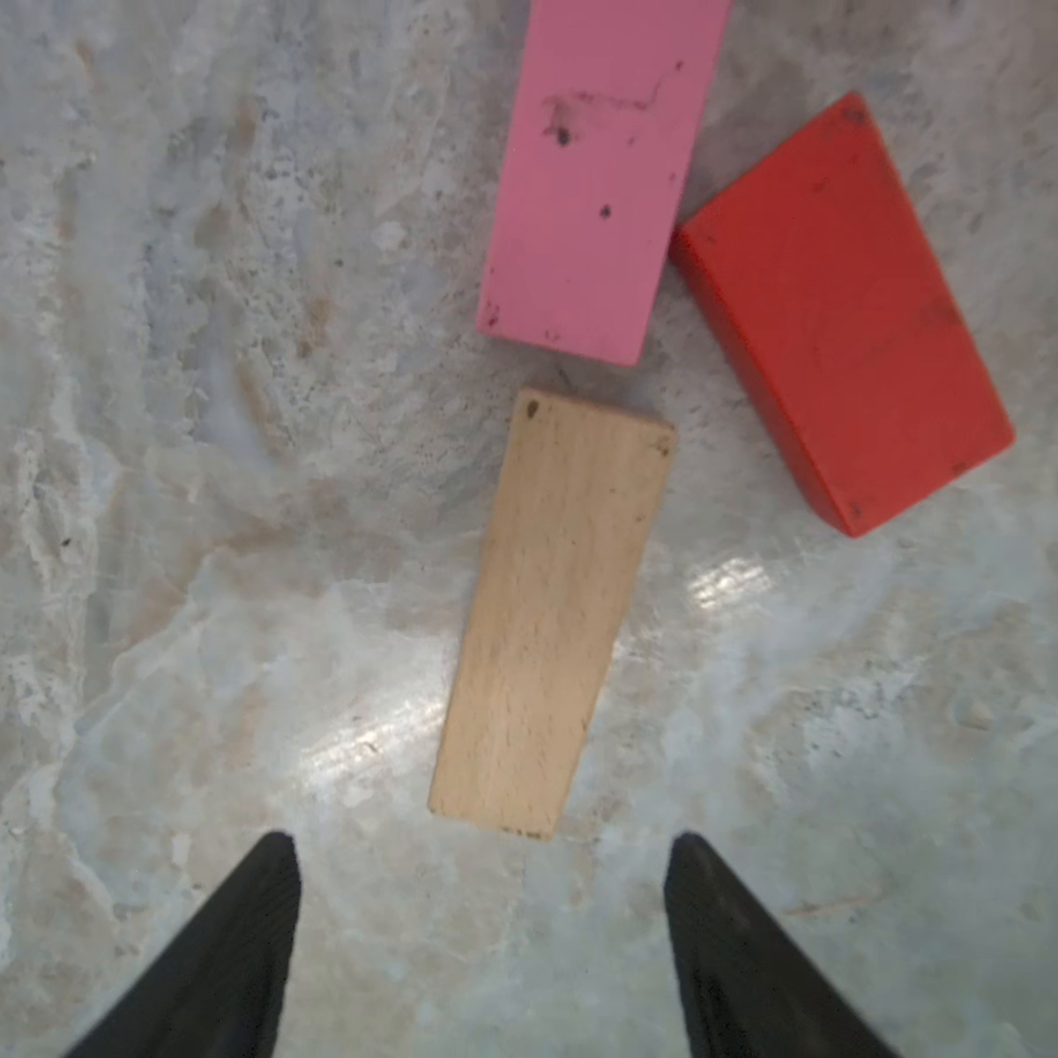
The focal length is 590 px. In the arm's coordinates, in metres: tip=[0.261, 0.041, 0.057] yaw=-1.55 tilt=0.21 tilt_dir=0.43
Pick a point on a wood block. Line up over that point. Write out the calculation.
Wood block: pixel (552, 613)
Going straight down, the gripper lands at: (505, 730)
Error right in the picture ~ 0.010 m
Error up in the picture ~ 0.027 m
Picture right, in the arm's axes = (cos(yaw), sin(yaw)) = (cos(-1.55), sin(-1.55)) = (0.021, -1.000)
Picture up, in the arm's axes = (-sin(yaw), cos(yaw)) = (1.000, 0.021)
Move = error right * picture right + error up * picture up = 0.010 * (0.021, -1.000) + 0.027 * (1.000, 0.021) = (0.027, -0.009) m
New position = tip + move = (0.261, 0.041) + (0.027, -0.009) = (0.288, 0.032) m
Length of the move = sqrt(0.027**2 + (-0.009)**2) = 0.028 m
Lined up before the move (within 0.02 m)? 0.028 >= 0.02, so no
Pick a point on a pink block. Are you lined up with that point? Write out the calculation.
Pink block: pixel (599, 175)
Going straight down, the gripper lands at: (505, 730)
Error right in the picture ~ 0.014 m
Error up in the picture ~ 0.100 m
Picture right, in the arm's axes = (cos(yaw), sin(yaw)) = (cos(-1.55), sin(-1.55)) = (0.021, -1.000)
Picture up, in the arm's axes = (-sin(yaw), cos(yaw)) = (1.000, 0.021)
Move = error right * picture right + error up * picture up = 0.014 * (0.021, -1.000) + 0.100 * (1.000, 0.021) = (0.100, -0.012) m
New position = tip + move = (0.261, 0.041) + (0.100, -0.012) = (0.361, 0.029) m
Length of the move = sqrt(0.100**2 + (-0.012)**2) = 0.101 m
Lined up (within 0.02 m)? 0.101 >= 0.02, so no
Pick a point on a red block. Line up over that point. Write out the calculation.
Red block: pixel (841, 309)
Going straight down, the gripper lands at: (505, 730)
Error right in the picture ~ 0.056 m
Error up in the picture ~ 0.081 m
Picture right, in the arm's axes = (cos(yaw), sin(yaw)) = (cos(-1.55), sin(-1.55)) = (0.021, -1.000)
Picture up, in the arm's axes = (-sin(yaw), cos(yaw)) = (1.000, 0.021)
Move = error right * picture right + error up * picture up = 0.056 * (0.021, -1.000) + 0.081 * (1.000, 0.021) = (0.082, -0.054) m
New position = tip + move = (0.261, 0.041) + (0.082, -0.054) = (0.343, -0.013) m
Length of the move = sqrt(0.082**2 + (-0.054)**2) = 0.098 m
Lined up before the move (within 0.02 m)? 0.098 >= 0.02, so no
